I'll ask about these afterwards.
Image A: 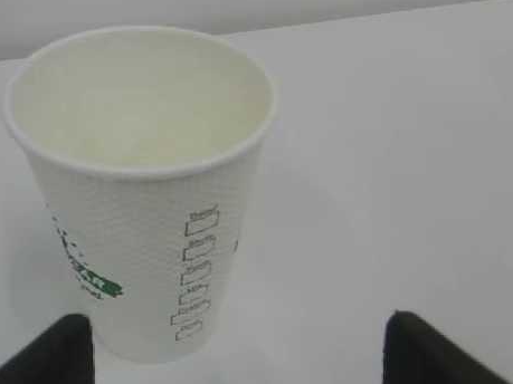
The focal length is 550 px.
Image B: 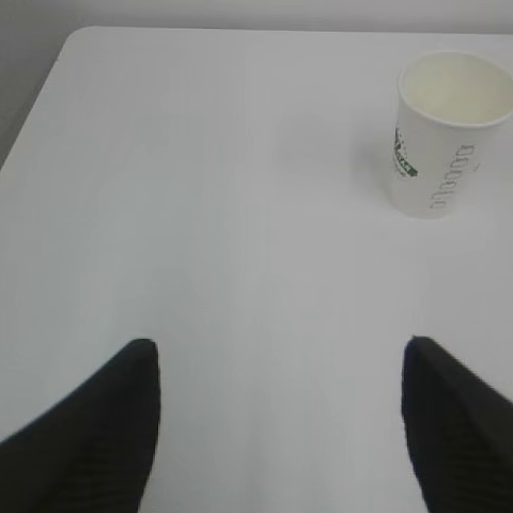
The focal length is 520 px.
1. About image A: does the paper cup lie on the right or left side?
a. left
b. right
a
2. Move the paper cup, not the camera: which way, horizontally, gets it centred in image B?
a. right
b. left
b
